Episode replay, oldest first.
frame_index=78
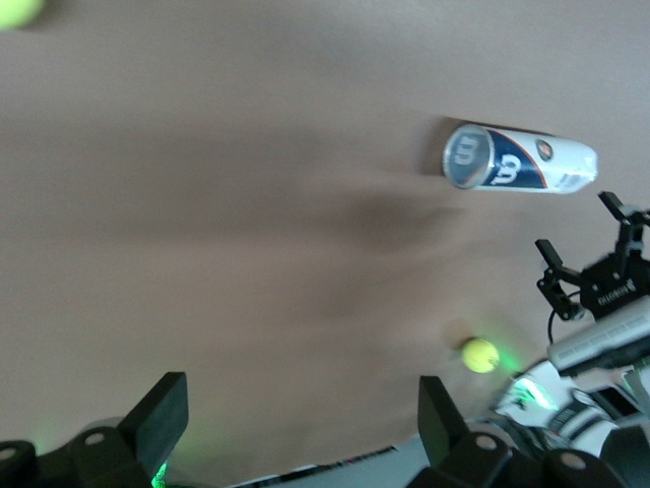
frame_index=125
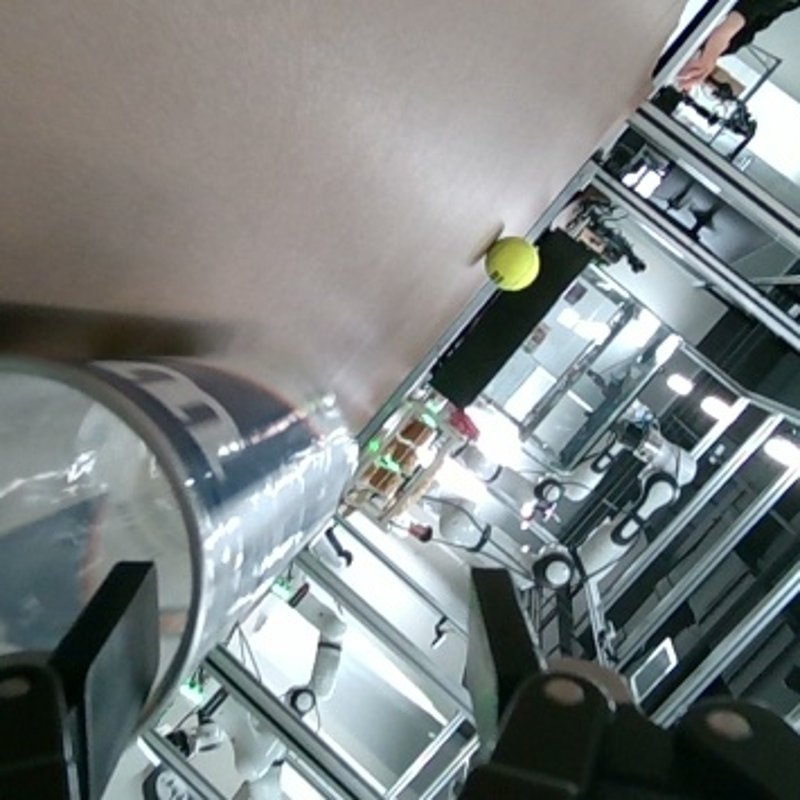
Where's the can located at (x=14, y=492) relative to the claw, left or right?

left

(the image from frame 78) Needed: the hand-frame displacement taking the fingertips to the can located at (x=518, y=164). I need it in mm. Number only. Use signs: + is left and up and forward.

(-233, 134, 307)

